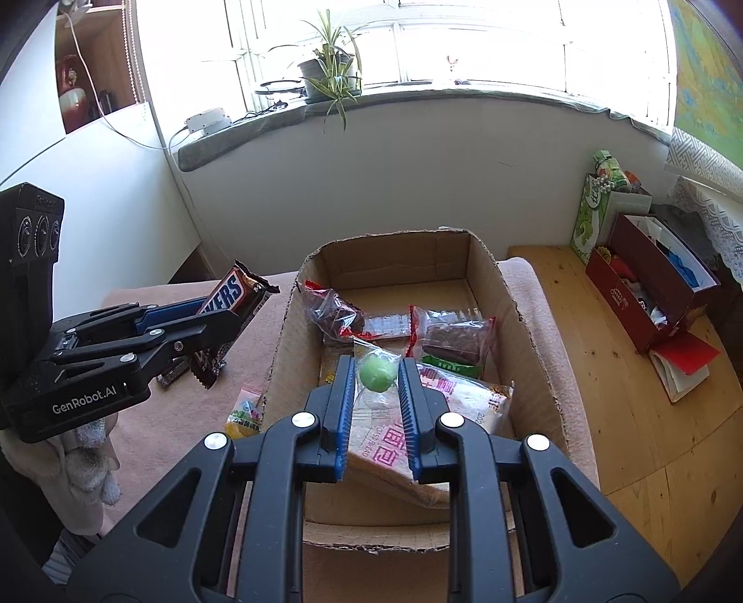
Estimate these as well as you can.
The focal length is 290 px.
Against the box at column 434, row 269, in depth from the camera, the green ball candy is closer.
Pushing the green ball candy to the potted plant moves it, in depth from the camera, farther
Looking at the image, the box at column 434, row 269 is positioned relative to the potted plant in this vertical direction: down.
